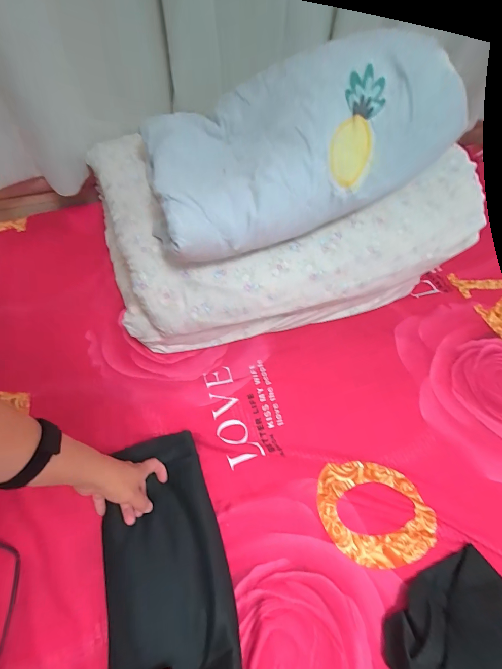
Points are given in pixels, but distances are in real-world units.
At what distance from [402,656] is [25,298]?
88.9cm

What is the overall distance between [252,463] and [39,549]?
0.328 m

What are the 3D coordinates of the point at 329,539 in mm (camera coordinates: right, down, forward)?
(122, 316, 483)

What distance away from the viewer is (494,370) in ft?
2.120

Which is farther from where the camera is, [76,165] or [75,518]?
[76,165]

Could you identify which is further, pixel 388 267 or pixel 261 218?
pixel 388 267

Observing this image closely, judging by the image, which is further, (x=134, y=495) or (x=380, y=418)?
(x=380, y=418)

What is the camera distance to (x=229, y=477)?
0.522 m

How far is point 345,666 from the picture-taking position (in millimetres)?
414

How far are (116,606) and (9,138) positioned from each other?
84.9 cm

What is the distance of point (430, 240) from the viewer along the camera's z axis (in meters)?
0.555

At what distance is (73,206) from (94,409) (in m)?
0.572

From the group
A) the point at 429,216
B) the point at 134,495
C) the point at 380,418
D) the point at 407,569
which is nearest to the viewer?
the point at 134,495

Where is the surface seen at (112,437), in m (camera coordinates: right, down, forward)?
(-0.239, 0.177, 0.538)

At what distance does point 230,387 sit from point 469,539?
45.8cm

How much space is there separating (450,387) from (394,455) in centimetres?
18.7

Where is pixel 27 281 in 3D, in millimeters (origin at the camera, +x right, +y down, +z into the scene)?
(-493, -118, 690)

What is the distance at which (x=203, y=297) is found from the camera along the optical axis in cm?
51.4

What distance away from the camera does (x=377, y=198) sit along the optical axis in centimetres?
50.9

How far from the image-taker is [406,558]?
1.571 feet

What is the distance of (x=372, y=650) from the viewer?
42.1cm

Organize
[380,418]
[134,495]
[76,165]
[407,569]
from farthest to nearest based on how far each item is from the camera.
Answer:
[76,165], [380,418], [407,569], [134,495]

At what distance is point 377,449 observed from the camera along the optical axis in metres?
0.572
